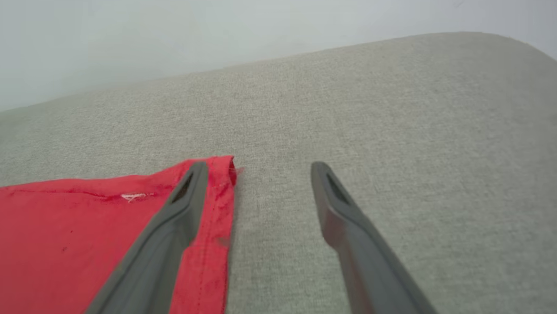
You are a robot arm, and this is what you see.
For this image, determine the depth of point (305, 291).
13.3 cm.
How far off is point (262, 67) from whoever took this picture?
32.0 cm.
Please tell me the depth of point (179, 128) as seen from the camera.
23.5 cm.
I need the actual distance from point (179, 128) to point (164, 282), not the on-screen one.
19.2 cm.
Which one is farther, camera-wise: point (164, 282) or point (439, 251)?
Point (439, 251).
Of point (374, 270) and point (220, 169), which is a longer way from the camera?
Point (220, 169).
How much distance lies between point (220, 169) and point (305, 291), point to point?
8.9 cm.
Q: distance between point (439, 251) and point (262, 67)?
26.2 cm.
